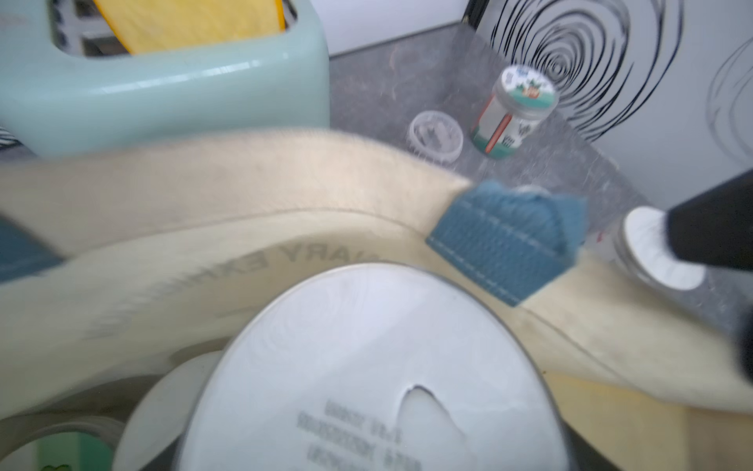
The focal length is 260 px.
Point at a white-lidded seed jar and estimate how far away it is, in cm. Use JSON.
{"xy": [524, 99], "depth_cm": 33.8}
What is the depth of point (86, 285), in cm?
8.3
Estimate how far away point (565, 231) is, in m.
0.076
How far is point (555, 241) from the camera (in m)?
0.078
